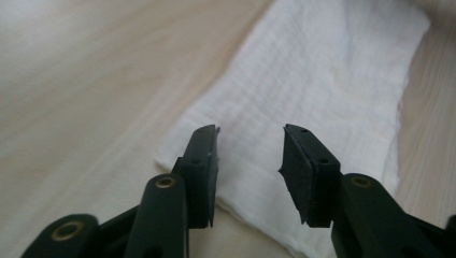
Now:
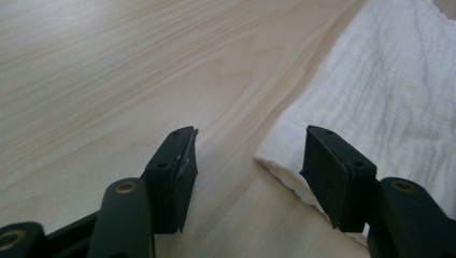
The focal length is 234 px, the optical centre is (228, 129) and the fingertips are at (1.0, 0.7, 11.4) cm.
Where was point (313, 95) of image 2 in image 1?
[217, 89]
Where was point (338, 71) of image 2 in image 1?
[248, 61]
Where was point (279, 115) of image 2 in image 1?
[182, 116]
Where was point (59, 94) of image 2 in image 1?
out of view
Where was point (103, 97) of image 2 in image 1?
out of view
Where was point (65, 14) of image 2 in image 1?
out of view
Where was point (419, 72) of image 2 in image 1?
[343, 52]
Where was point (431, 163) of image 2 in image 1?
[347, 144]
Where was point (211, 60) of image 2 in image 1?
[117, 69]
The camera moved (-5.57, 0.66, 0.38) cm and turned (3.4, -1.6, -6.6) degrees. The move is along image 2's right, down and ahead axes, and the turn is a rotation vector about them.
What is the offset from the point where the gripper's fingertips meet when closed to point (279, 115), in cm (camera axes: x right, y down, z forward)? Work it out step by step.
Match in image 1: (182, 116)
Lens distortion: small
Without the rotation = (182, 116) rotated by (-3.4, 1.6, 6.6) degrees = (190, 125)
Parallax in x = 190 - 279 = -89 px
Pixels from centre = 190 - 228 = -38 px
Depth = (focal length * move right - pixels from centre * move ahead) / parallax = (234 * (-5.57) - (-38) * 0.38) / (-89) = (-1303.38 - (-14.44)) / (-89) = -1288.94 / (-89) = 14.5 cm
Right of the camera = (x - centre x) * depth / focal length = (279 - 228) * 14.5 / 234 = 3.2 cm
Down from the camera = (y - centre y) * depth / focal length = (115 - 129) * 14.5 / 234 = -0.9 cm
From the fingertips = (right, down, depth) - fingertips = (3.2, -0.9, 14.5) - (1.0, 0.7, 11.4) = (2.2, -1.6, 3.1) cm
If I closed now, would that point be between the fingertips? no
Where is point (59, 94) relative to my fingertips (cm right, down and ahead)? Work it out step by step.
Match in image 1: out of view, so can't triangulate
Depth: about 12.3 cm
Right of the camera = (x - centre x) * depth / focal length = (59 - 228) * 12.3 / 234 = -8.9 cm
Down from the camera = (y - centre y) * depth / focal length = (94 - 129) * 12.3 / 234 = -1.8 cm
From the fingertips = (right, down, depth) - fingertips = (-8.9, -1.8, 12.3) - (1.0, 0.7, 11.4) = (-9.9, -2.5, 0.9) cm
If I closed now, would that point be between the fingertips? no
